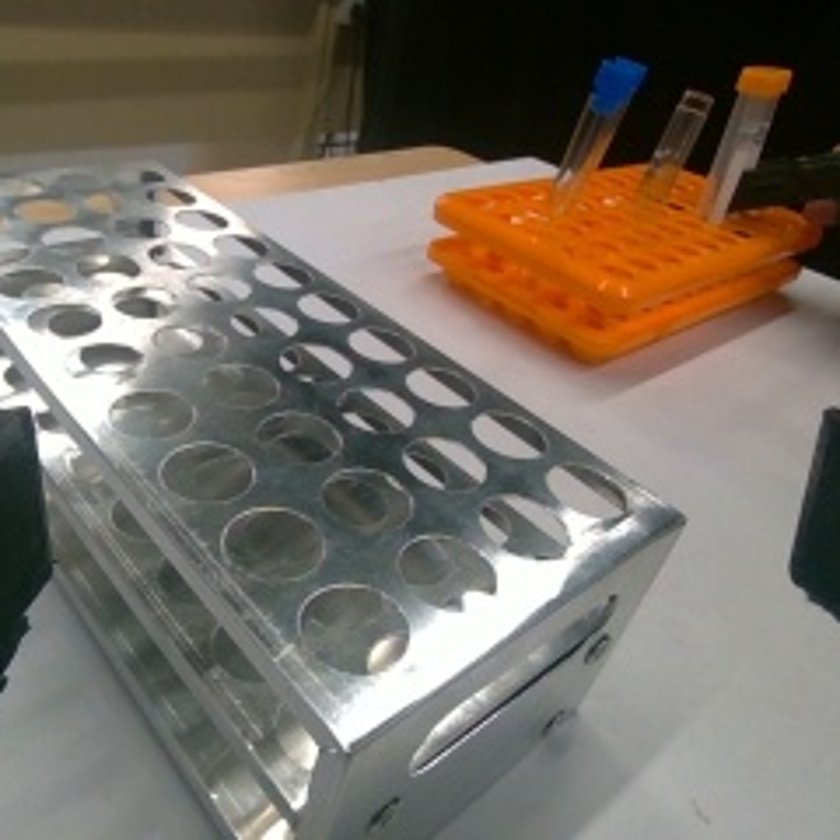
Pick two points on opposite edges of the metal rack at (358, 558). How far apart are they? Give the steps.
Physical size ≈ 12.1 cm
Edges: (103, 641), (341, 287)
Size in pixels = √((341 − 103)² + (641 − 287)²) = 427 px
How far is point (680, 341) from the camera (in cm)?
41.7
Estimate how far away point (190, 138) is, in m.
1.737
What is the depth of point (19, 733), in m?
0.186
